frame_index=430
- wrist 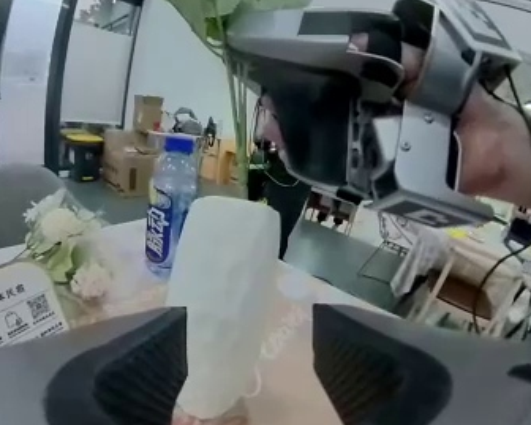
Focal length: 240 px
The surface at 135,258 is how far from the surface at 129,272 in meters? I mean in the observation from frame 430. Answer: Going straight from the surface at 129,272 to the surface at 135,258 covers 0.040 metres.
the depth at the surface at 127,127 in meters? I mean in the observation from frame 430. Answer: The surface at 127,127 appears at a camera distance of 2.973 metres.
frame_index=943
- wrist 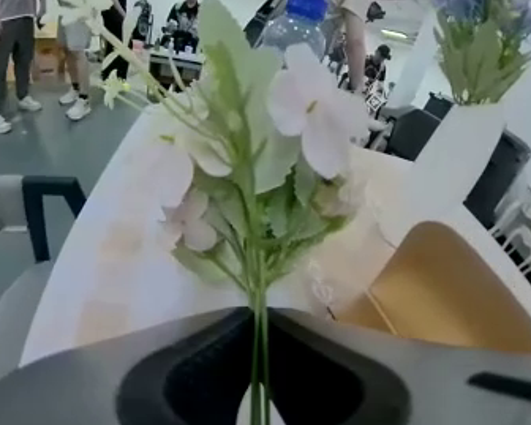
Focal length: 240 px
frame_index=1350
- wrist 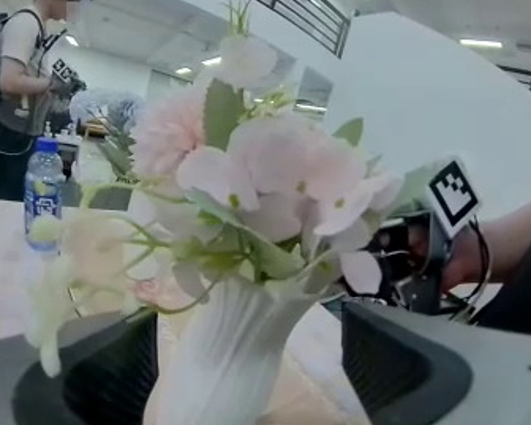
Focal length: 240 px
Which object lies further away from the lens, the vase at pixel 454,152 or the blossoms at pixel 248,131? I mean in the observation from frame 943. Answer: Between the vase at pixel 454,152 and the blossoms at pixel 248,131, the more distant from the lens is the vase.
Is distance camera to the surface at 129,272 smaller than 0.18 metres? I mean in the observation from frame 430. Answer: nope
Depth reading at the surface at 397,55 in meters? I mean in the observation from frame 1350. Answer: The surface at 397,55 appears at a camera distance of 2.776 metres.
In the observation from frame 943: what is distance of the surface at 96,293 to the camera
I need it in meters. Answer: The surface at 96,293 appears at a camera distance of 0.138 metres.
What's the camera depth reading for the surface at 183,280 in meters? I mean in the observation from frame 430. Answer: The surface at 183,280 has a depth from the camera of 0.132 metres.
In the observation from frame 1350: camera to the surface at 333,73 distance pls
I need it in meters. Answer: Measured from the camera, the surface at 333,73 is 3.715 metres away.
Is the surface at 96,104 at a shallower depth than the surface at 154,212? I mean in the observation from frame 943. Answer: nope
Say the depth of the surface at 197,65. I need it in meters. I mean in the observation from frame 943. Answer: From the lens, the surface at 197,65 is about 2.241 metres away.
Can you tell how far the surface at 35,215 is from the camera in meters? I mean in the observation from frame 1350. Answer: The camera is separated from the surface at 35,215 by 0.318 metres.
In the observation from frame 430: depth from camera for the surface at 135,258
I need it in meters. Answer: By my estimate, the surface at 135,258 is 0.369 metres from the camera.
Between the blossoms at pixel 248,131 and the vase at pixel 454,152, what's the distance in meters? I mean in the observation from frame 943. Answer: Straight-line distance, the blossoms at pixel 248,131 to the vase at pixel 454,152: 0.233 metres.
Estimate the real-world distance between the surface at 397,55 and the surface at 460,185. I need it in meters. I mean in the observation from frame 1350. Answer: Between the surface at 397,55 and the surface at 460,185, the distance is 3.802 metres.
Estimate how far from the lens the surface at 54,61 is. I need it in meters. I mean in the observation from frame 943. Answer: By my estimate, the surface at 54,61 is 2.348 metres from the camera.
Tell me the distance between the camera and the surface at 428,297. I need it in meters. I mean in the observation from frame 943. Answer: The distance from the camera to the surface at 428,297 is 0.146 metres.
